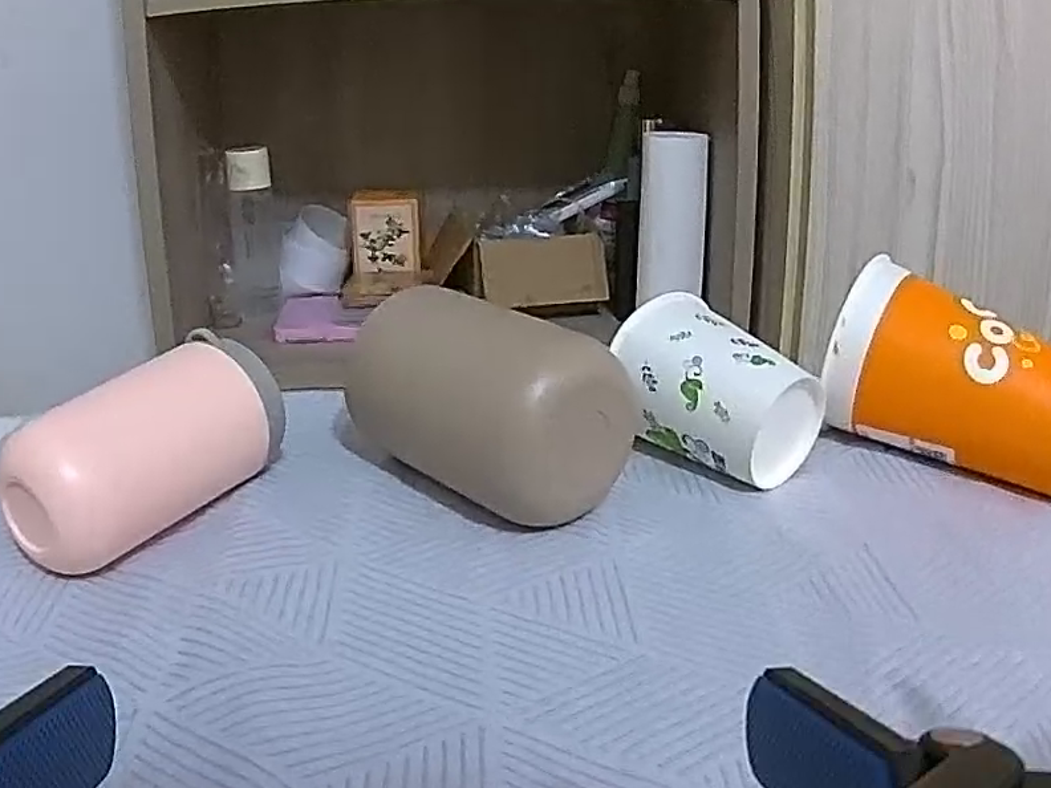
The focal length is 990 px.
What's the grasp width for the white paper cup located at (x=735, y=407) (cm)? Around 5.9 centimeters, I'd say.
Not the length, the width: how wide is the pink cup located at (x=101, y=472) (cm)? About 6.0 centimeters across.
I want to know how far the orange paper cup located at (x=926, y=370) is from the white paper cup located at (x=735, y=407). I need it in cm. Roughly 9.5 centimeters.
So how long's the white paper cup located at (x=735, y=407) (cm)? Best guess, 9.8 centimeters.
